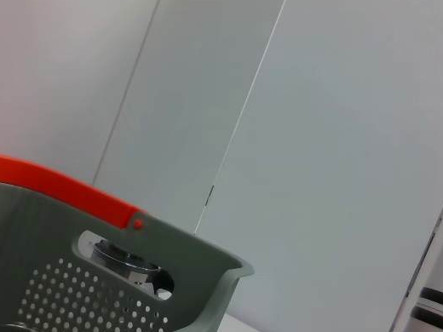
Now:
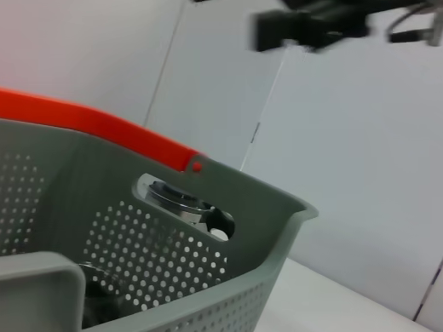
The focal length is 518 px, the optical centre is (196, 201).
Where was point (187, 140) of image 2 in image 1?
[139, 200]
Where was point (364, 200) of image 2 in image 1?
[315, 263]
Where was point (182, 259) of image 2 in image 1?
[121, 319]
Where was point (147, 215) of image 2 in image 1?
[87, 273]
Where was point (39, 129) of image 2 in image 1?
out of view
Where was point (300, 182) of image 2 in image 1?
[253, 244]
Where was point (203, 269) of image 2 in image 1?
[141, 330]
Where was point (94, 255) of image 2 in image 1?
[29, 316]
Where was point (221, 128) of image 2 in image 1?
[174, 189]
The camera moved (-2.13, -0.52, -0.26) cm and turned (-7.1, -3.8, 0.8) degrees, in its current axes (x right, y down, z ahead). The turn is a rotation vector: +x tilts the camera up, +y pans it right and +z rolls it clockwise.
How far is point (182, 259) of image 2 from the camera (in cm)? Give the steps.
Match in image 1: (121, 319)
Lens distortion: small
Without the rotation = (121, 319) rotated by (7.1, 3.8, -0.8) degrees = (158, 253)
Parallax in x = 158 - 182 = -24 px
Pixels from centre = 158 - 196 = -38 px
Depth = (focal length * move right - pixels from centre * move ahead) / parallax = (518 * (-2.13) - (-38) * (-0.26)) / (-24) = (-1103.34 - 9.88) / (-24) = -1113.22 / (-24) = 46.4 cm
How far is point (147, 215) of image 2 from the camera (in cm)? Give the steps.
Match in image 1: (87, 273)
Lens distortion: small
Without the rotation = (87, 273) rotated by (7.1, 3.8, -0.8) degrees = (124, 209)
Parallax in x = 124 - 147 = -23 px
Pixels from centre = 124 - 196 = -72 px
Depth = (focal length * move right - pixels from centre * move ahead) / parallax = (518 * (-2.13) - (-72) * (-0.26)) / (-23) = (-1103.34 - 18.72) / (-23) = -1122.06 / (-23) = 48.8 cm
